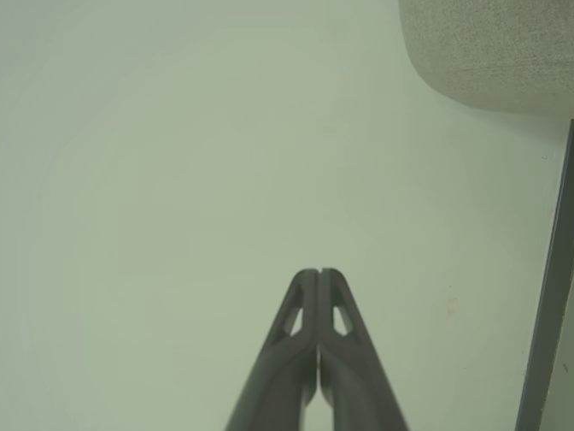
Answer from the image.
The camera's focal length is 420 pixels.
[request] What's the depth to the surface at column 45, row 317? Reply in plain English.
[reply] About 0.626 m from the camera.
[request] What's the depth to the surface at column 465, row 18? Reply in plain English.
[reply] About 0.292 m from the camera.
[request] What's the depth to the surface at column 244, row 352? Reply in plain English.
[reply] About 0.661 m from the camera.
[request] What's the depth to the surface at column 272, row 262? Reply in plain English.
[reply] About 0.628 m from the camera.
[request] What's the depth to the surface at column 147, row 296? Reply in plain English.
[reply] About 0.626 m from the camera.
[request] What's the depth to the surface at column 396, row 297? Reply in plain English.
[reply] About 0.662 m from the camera.
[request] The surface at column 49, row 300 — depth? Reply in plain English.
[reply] 0.618 m.
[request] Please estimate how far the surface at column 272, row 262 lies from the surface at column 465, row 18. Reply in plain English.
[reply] Around 0.417 m, point to point.
